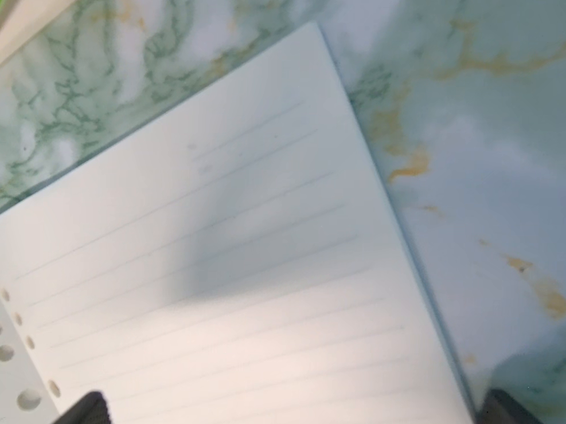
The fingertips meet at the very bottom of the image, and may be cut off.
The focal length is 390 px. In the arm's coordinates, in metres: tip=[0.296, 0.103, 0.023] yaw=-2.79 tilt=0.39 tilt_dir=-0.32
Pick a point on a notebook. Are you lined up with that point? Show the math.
Notebook: pixel (200, 281)
Where the gripper would land: (297, 370)
Error right in the image ≈ -0.030 m
Error up in the image ≈ 0.022 m
Image right, in the arm's axes = (cos(yaw), sin(yaw)) = (cos(-2.79), sin(-2.79)) = (-0.939, -0.344)
Image up, in the arm's axes = (-sin(yaw), cos(yaw)) = (0.344, -0.939)
Move = error right × image right + error up × image up = -0.030 × (-0.939, -0.344) + 0.022 × (0.344, -0.939) = (0.036, -0.010) m
Target = tip + move = (0.296, 0.103) + (0.036, -0.010) = (0.332, 0.093) m
Distance to move = √(0.036² + (-0.010)²) = 0.037 m
Lined up (within 0.02 m)? 0.037 ≥ 0.02, so no
